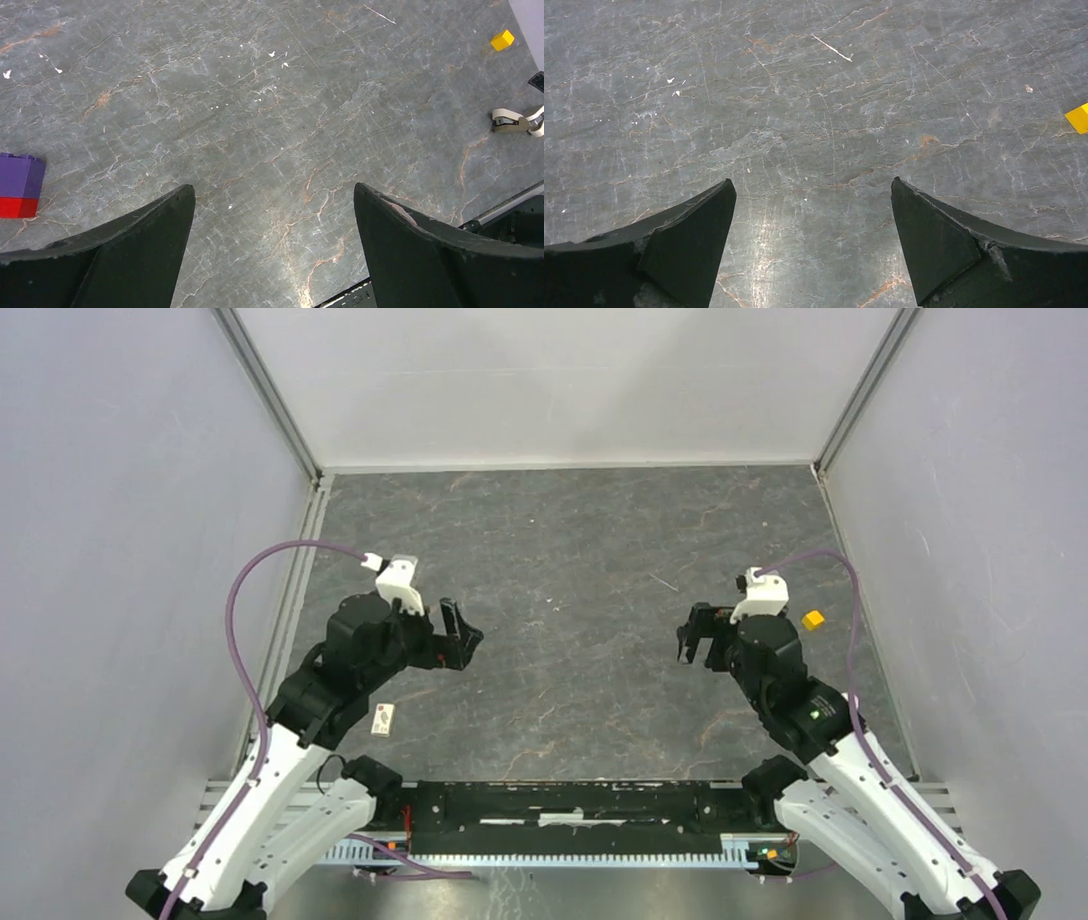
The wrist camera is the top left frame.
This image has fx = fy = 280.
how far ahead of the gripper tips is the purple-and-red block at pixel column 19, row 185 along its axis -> 6.5 cm
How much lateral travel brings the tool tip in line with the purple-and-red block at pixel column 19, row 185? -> 24.3 cm left
